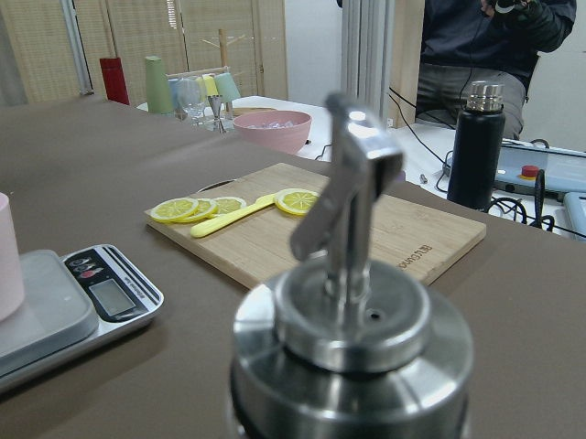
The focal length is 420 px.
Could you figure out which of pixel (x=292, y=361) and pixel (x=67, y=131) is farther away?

pixel (x=67, y=131)

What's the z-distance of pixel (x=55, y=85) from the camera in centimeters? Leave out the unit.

187.5

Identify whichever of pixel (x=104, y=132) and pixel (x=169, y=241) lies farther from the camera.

pixel (x=104, y=132)

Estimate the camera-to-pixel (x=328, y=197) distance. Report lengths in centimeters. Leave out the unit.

13.9

